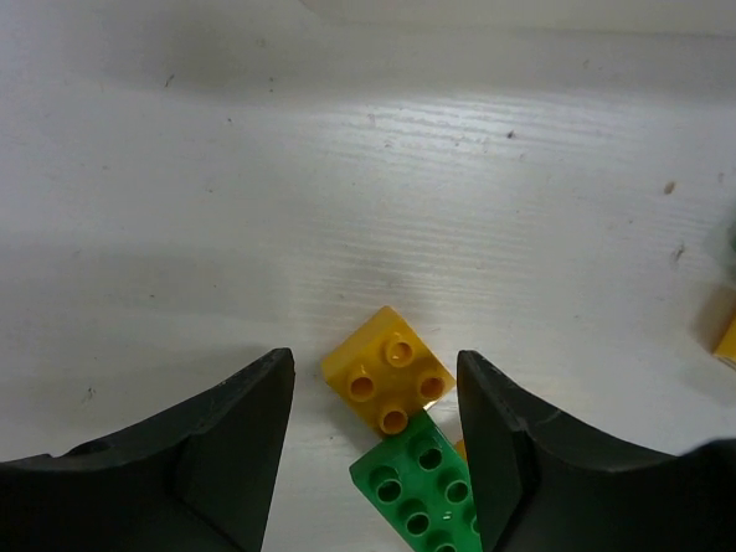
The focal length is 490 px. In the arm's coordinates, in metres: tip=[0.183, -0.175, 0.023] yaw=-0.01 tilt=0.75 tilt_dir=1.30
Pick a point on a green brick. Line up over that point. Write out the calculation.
Green brick: at (412, 476)
Where the gripper would land: (378, 353)
Error right in the image ≈ 0.009 m
Error up in the image ≈ -0.038 m
Image right, in the arm's axes = (cos(yaw), sin(yaw)) = (cos(-0.01), sin(-0.01)) = (1.000, -0.010)
Image up, in the arm's axes = (-sin(yaw), cos(yaw)) = (0.010, 1.000)
Move = error right × image right + error up × image up = 0.009 × (1.000, -0.010) + (-0.038) × (0.010, 1.000) = (0.009, -0.038) m
Target = tip + move = (0.183, -0.175) + (0.009, -0.038) = (0.192, -0.213) m
Distance to move = √(0.009² + (-0.038)²) = 0.039 m
Lined up before the move (within 0.02 m)? 0.039 ≥ 0.02, so no
